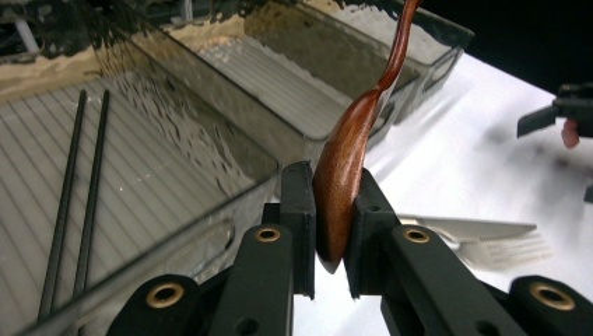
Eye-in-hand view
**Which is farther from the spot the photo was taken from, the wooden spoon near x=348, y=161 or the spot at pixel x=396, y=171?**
spot at pixel x=396, y=171

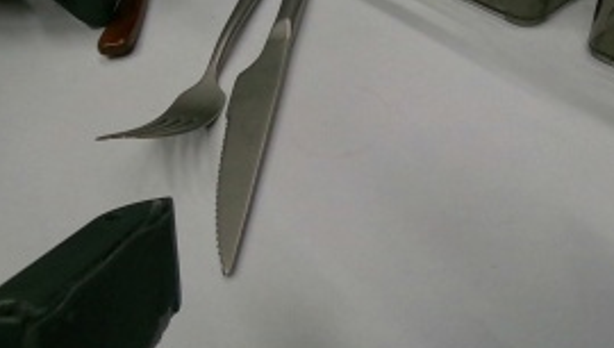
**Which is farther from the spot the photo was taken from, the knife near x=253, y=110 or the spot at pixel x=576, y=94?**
knife near x=253, y=110

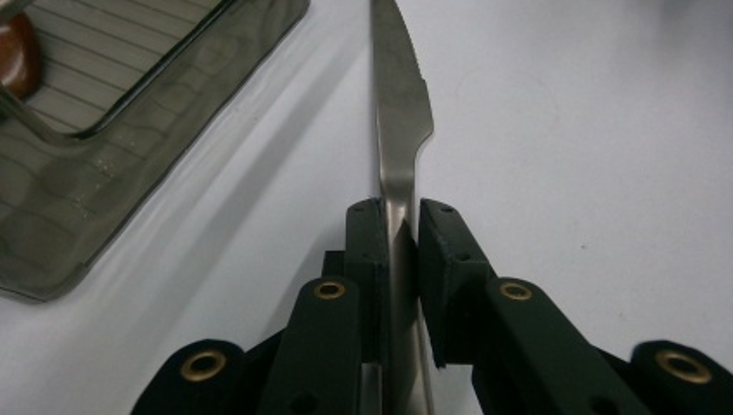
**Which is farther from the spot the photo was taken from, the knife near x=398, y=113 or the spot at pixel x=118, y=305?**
knife near x=398, y=113

